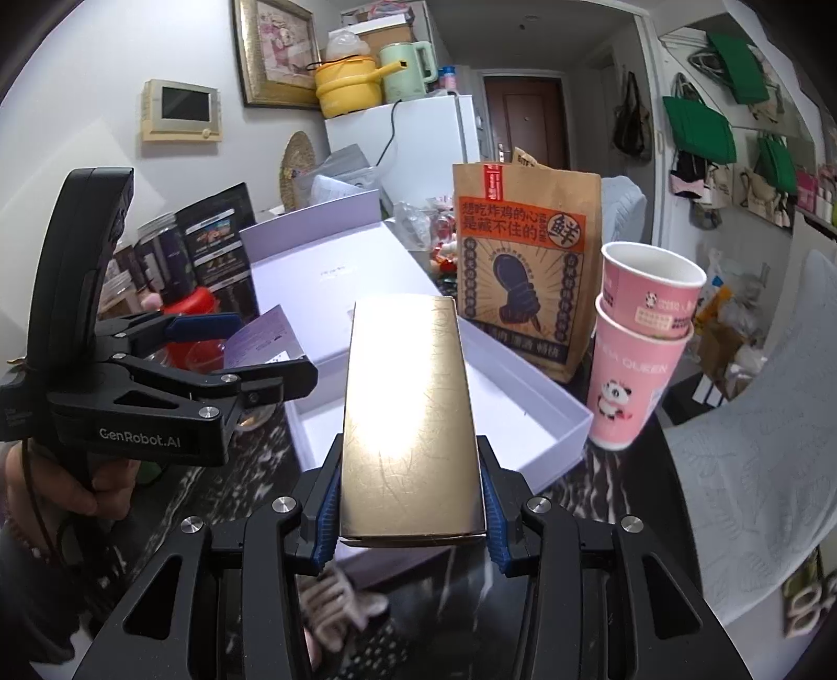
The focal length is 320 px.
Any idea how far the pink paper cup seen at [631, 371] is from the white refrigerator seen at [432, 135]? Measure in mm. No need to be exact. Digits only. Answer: 980
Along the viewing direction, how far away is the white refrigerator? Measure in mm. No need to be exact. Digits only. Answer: 855
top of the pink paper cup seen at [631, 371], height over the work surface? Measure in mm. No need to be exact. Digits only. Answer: 127
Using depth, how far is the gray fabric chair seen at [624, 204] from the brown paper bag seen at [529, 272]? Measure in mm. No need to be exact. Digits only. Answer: 319
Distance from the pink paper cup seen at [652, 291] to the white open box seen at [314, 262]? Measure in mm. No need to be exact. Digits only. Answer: 407
